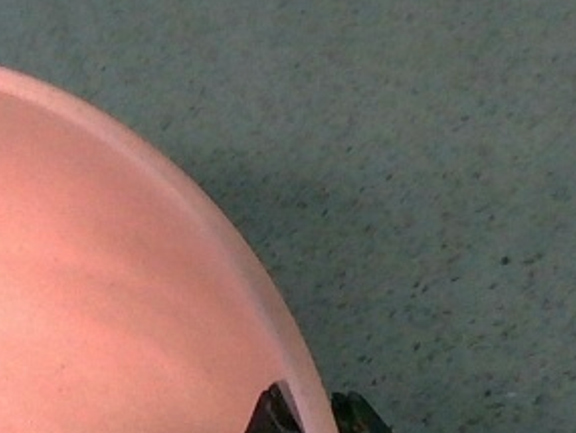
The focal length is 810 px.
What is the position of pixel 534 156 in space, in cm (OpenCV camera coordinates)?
(9.4, -2.3, 31.9)

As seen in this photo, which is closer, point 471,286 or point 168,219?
point 168,219

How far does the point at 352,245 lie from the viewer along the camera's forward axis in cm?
30.4

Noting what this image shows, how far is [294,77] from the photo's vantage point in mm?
356

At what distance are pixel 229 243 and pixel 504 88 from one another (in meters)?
0.27

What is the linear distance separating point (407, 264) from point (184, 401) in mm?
180

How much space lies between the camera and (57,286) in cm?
13.4

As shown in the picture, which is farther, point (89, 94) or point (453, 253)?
point (89, 94)

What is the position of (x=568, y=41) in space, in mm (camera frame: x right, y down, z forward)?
(118, -74, 351)

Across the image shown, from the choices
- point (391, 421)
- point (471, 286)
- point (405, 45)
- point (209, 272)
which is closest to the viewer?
point (209, 272)

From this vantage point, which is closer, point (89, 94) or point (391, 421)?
point (391, 421)

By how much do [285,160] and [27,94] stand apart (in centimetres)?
23.1

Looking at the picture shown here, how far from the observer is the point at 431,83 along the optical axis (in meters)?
0.34

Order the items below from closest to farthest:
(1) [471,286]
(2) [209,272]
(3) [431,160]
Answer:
(2) [209,272]
(1) [471,286]
(3) [431,160]

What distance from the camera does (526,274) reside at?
290 millimetres

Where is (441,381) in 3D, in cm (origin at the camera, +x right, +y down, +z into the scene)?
(5.0, 5.5, 27.1)

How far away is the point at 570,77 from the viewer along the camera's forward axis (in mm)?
339

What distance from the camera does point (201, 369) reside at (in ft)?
0.41

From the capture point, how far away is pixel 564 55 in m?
0.35

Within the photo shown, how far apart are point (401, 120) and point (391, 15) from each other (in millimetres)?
63

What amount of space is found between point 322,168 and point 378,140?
2.6 centimetres

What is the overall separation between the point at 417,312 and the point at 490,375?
32 millimetres

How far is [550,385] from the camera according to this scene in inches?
10.49
